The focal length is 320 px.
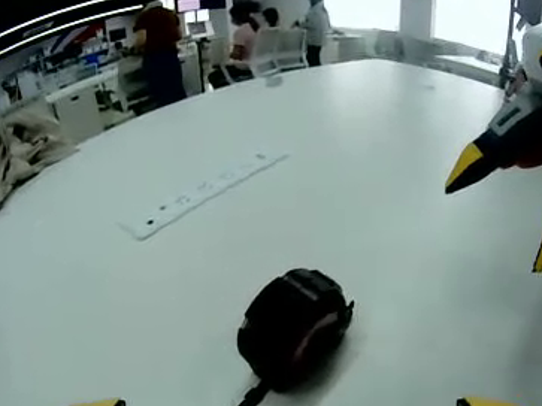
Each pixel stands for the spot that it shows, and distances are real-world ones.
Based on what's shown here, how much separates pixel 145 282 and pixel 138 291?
0.014m

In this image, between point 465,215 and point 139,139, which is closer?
point 465,215

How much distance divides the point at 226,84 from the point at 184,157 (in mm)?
2692

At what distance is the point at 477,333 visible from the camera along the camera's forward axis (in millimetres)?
235

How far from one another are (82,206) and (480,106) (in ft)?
3.951

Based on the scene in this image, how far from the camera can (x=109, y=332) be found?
0.908 ft

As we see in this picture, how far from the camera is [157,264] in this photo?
1.163 ft

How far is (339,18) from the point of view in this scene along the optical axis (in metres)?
4.893

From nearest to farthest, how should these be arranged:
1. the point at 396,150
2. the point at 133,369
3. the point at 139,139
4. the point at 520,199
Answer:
the point at 133,369 → the point at 520,199 → the point at 396,150 → the point at 139,139

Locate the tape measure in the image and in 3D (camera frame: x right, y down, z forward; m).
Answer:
[293,324], at (0.013, 0.075, 0.186)

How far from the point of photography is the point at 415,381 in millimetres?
209

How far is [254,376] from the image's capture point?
0.759 feet

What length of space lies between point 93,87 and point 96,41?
328.5cm

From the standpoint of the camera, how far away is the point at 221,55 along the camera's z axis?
135.69 inches

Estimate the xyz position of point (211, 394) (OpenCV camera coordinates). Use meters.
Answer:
(-0.052, 0.151, 0.220)

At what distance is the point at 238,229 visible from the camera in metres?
0.399

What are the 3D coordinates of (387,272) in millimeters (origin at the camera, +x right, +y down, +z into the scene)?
(123, 72, 316)

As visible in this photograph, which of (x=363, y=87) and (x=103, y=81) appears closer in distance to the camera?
(x=363, y=87)
